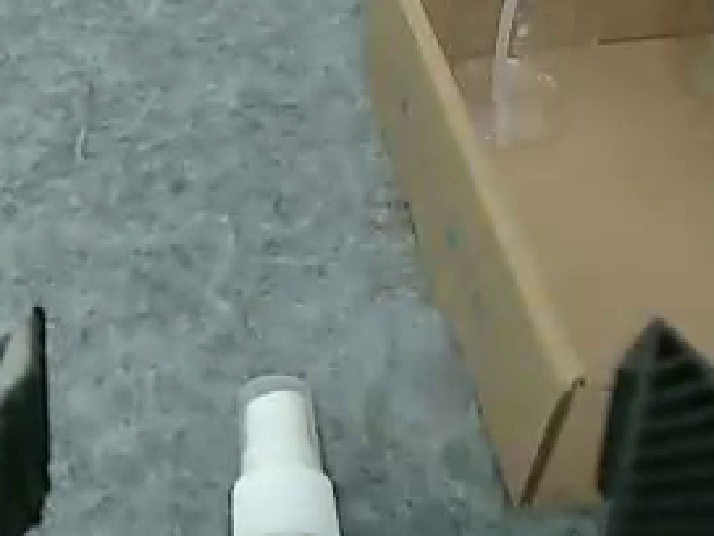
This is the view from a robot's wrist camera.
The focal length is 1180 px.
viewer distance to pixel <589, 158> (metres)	0.376
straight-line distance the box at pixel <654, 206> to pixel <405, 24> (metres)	0.095
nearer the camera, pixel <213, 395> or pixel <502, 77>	pixel <213, 395>
